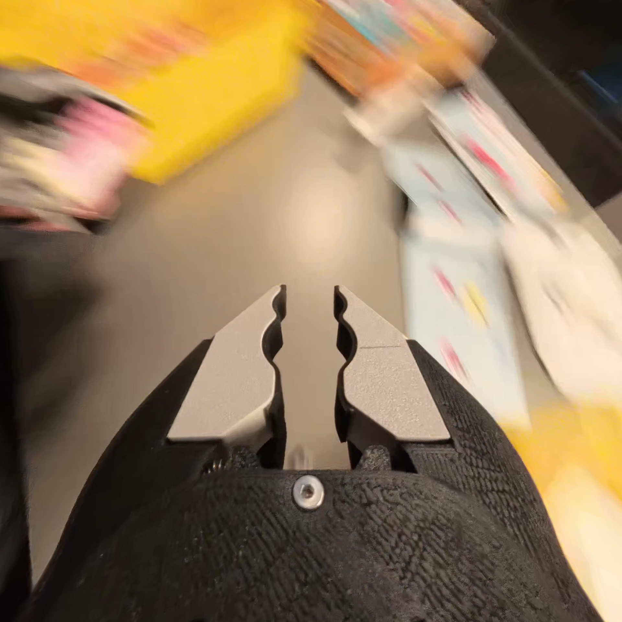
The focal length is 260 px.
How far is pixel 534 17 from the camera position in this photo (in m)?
2.391

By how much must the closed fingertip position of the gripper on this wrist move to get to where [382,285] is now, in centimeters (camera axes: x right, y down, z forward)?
(8.3, -1.6, 14.9)

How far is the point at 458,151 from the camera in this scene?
1.323ft

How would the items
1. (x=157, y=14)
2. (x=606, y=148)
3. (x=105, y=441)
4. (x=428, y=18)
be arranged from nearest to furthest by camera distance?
1. (x=105, y=441)
2. (x=157, y=14)
3. (x=428, y=18)
4. (x=606, y=148)

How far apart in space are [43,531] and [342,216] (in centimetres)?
38.4

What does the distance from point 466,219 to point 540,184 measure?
0.683 feet

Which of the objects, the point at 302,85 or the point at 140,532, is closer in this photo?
the point at 140,532

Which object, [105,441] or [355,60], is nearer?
[105,441]

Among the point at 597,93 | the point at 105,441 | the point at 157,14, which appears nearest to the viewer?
the point at 105,441

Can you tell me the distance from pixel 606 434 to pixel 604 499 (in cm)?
5.1

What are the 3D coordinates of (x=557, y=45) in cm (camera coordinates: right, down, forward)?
(214.1, -230.7, 226.8)

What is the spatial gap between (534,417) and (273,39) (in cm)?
49.8

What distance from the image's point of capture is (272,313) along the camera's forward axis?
0.357ft

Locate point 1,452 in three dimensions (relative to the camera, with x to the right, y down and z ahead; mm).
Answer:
(-246, 113, 208)

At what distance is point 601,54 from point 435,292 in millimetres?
3929

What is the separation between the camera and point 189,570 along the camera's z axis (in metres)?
0.041

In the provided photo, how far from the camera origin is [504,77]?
1908 millimetres

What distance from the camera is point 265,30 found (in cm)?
27.4

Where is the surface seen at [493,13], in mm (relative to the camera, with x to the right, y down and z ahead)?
(1602, -2615, 2293)

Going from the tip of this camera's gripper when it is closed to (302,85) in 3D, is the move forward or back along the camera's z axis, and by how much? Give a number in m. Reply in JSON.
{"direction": "forward", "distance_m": 0.248}

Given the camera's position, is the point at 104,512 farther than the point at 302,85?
No

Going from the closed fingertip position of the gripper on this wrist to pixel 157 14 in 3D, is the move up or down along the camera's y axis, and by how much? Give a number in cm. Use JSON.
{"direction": "up", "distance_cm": 34.6}

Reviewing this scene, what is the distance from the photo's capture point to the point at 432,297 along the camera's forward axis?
1.008 feet

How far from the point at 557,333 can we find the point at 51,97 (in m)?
0.504

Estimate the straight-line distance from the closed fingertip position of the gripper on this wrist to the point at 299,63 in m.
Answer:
0.465

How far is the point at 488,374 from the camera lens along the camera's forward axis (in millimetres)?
285

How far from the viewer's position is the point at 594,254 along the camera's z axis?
37.3 cm
